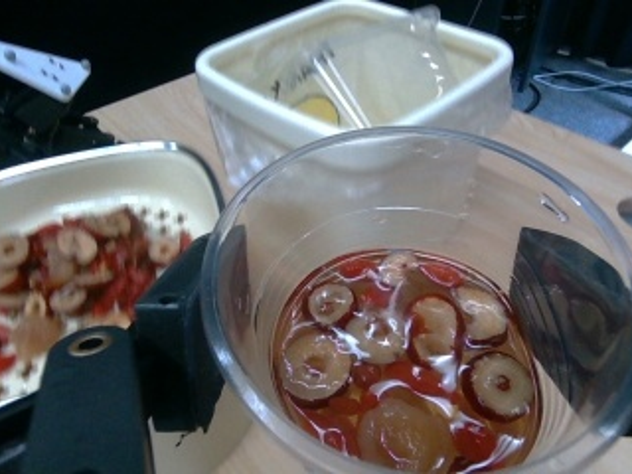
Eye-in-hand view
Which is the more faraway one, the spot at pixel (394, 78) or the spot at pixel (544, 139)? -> The spot at pixel (544, 139).
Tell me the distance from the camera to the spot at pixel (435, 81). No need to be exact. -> 319 millimeters.
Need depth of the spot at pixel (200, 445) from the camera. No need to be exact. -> 226 millimeters.
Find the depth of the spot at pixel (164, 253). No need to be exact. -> 210 millimeters.
